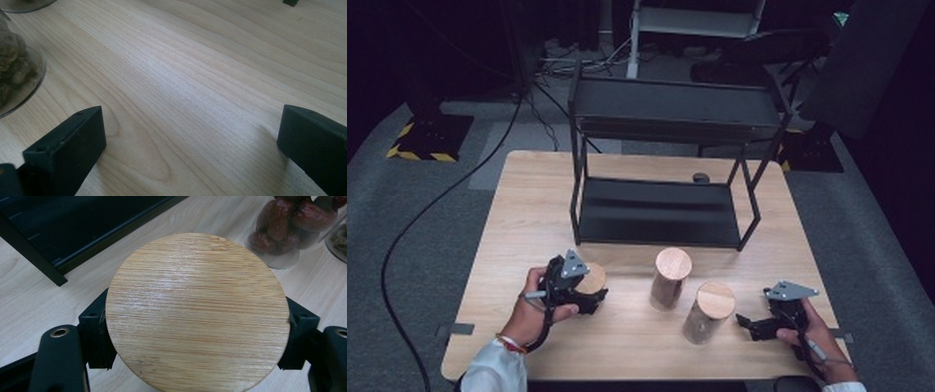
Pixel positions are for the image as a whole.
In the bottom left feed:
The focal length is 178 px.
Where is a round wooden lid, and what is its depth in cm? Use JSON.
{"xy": [197, 309], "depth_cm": 7.2}
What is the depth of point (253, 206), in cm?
23.1
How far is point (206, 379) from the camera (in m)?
0.06
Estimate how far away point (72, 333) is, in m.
0.07
